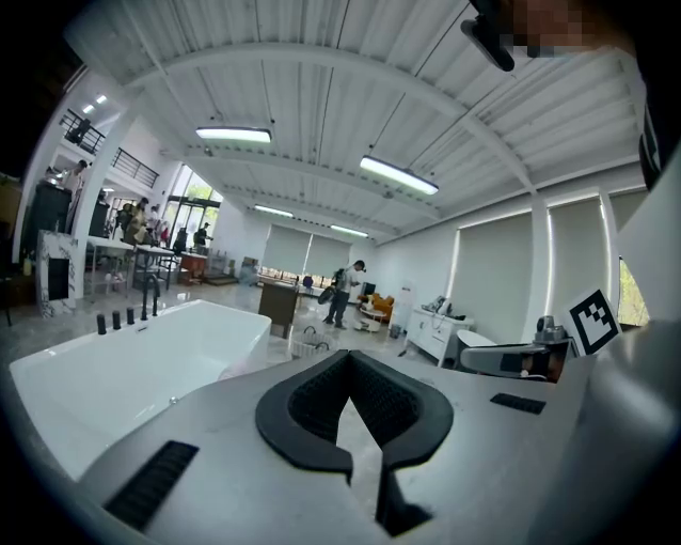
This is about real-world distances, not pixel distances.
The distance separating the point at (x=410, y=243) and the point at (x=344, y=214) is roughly 210 centimetres.
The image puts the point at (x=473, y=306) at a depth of 227 centimetres.
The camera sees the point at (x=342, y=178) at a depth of 264 centimetres.
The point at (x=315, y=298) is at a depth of 616 centimetres.
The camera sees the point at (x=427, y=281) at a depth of 346 centimetres.
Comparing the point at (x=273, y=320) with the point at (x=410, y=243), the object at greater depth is the point at (x=410, y=243).
